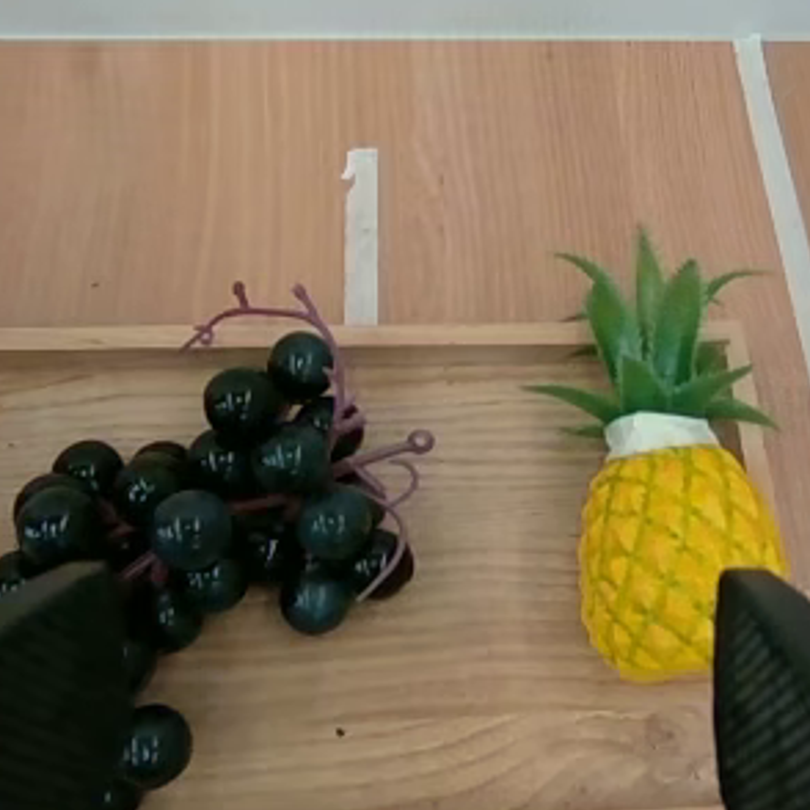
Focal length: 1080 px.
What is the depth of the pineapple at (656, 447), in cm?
30.0
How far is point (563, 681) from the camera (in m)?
0.315
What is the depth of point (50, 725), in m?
0.101
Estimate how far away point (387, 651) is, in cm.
31.5
